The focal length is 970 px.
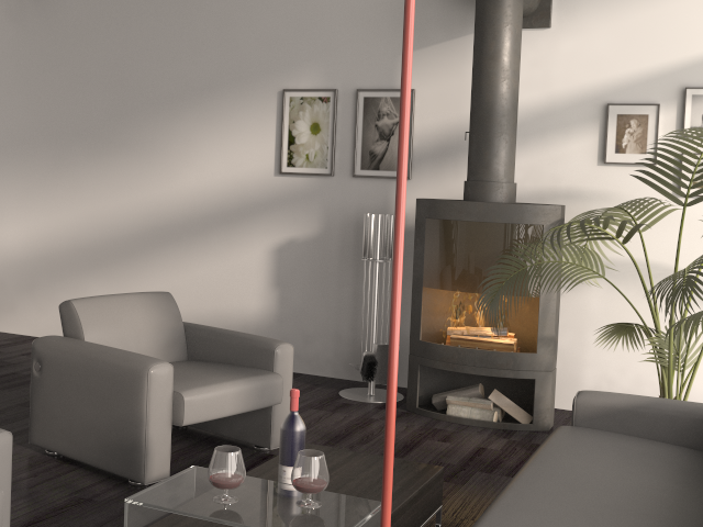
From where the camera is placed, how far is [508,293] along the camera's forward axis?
4.93m

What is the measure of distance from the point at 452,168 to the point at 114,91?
2.64 metres

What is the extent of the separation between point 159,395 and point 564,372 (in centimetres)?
286

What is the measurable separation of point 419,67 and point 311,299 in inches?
66.7

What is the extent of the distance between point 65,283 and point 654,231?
14.0 ft

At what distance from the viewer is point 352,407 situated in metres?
5.74

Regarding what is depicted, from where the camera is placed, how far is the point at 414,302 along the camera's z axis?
5.68 meters

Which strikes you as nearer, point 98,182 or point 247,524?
point 247,524

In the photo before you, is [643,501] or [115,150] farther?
[115,150]

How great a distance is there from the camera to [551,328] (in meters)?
5.42

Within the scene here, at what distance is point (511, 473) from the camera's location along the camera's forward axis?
4.63 meters

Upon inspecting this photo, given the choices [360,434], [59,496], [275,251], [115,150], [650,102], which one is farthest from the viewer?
[115,150]

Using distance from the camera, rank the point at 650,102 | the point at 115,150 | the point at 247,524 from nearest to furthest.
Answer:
the point at 247,524
the point at 650,102
the point at 115,150

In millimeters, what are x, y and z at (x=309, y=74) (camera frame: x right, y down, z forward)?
(-284, -1274, 6491)

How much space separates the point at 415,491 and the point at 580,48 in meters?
3.34

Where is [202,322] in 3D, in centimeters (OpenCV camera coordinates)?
(-106, 42, 692)

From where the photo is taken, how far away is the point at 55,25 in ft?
23.8

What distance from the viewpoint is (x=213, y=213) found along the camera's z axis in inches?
269

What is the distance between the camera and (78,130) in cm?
722

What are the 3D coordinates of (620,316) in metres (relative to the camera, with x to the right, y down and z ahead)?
(1.57, 0.31, 5.87)

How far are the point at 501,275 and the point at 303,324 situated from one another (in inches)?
76.9

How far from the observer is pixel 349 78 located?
6388 millimetres

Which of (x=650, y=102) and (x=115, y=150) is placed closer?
(x=650, y=102)
